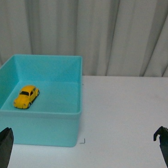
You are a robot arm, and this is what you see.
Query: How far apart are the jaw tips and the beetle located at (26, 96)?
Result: Roughly 16.8 inches.
